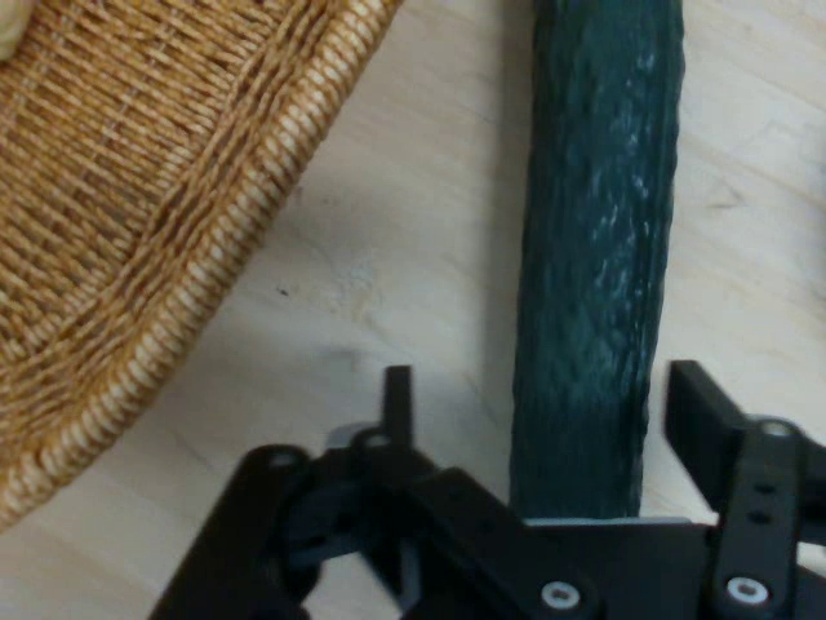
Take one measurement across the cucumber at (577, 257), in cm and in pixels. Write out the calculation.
Actual size ~ 3.5 cm
Opposite edges: (523, 254), (665, 262)
Size in the image = sqrt((665 - 523)**2 + (262 - 254)**2) = 142 px
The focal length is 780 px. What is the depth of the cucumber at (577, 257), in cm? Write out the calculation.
Distance from the camera = focal length * actual size / size in the image = 780 * 3.5 / 142 = 19.2 cm
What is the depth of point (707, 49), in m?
0.23
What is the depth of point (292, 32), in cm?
22.9
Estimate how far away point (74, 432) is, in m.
0.15
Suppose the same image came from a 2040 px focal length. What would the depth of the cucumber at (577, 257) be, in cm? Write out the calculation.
Distance from the camera = focal length * actual size / size in the image = 2040 * 3.5 / 142 = 50.3 cm
